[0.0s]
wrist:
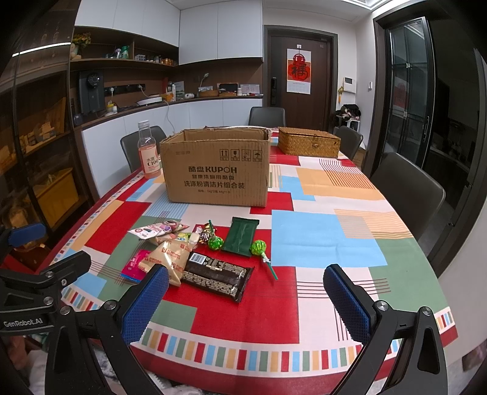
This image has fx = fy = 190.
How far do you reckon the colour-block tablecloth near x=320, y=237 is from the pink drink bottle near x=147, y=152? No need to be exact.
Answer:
0.53 m
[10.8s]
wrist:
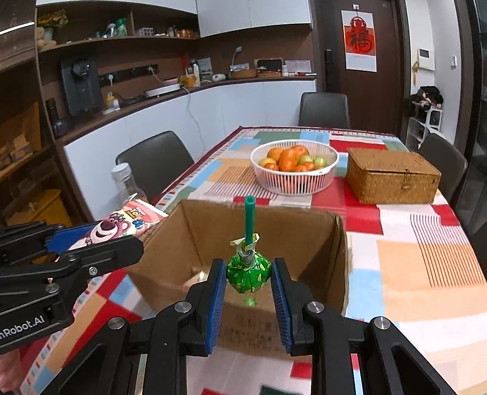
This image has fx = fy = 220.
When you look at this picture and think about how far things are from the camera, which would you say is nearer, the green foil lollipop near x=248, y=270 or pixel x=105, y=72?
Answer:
the green foil lollipop near x=248, y=270
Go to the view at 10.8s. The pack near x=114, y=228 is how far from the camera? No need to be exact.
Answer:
0.13 m
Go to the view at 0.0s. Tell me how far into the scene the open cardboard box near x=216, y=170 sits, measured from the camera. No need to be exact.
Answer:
0.37 m
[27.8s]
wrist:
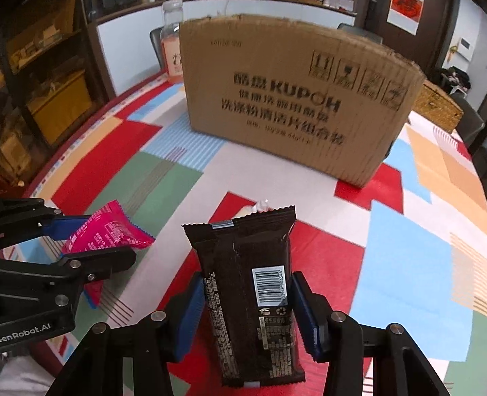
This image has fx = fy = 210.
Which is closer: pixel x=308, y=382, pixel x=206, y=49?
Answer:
pixel x=308, y=382
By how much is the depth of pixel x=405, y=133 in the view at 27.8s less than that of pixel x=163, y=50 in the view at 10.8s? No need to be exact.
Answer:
1.36 m
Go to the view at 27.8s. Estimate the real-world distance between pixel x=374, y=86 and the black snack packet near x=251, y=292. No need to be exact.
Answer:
0.17 m
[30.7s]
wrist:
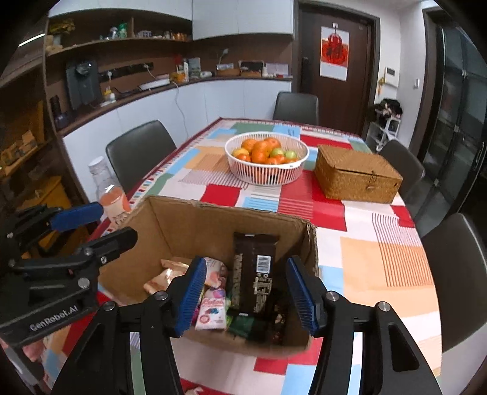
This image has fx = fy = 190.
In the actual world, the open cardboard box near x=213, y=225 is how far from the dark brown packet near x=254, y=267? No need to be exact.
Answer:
0.08 m
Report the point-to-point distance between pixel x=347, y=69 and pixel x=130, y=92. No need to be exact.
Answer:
2.22 m
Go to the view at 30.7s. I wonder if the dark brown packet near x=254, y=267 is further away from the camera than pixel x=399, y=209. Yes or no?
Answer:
no
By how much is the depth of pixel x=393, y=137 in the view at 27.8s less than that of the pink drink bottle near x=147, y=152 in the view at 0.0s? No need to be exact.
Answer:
0.37 m
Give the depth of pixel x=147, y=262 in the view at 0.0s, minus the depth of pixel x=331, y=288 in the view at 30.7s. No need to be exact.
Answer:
-0.06 m
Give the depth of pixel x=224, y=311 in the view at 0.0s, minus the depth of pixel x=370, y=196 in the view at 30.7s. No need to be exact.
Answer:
-0.23 m
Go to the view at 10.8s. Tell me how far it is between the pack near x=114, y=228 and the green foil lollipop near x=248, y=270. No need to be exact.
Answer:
0.09 m
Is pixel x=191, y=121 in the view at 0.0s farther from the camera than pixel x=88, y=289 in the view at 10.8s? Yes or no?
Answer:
yes
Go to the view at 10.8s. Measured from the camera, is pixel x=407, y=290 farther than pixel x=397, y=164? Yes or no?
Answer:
no
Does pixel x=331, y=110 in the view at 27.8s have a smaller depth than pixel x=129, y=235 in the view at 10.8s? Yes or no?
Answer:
no
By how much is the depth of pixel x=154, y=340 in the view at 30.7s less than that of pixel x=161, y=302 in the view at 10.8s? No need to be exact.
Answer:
0.18 m
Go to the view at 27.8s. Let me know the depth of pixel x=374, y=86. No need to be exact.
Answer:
0.12 m
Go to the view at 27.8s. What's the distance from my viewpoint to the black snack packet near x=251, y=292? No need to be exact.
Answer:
0.09 m
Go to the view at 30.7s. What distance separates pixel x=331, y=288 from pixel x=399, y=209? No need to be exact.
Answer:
0.37 m
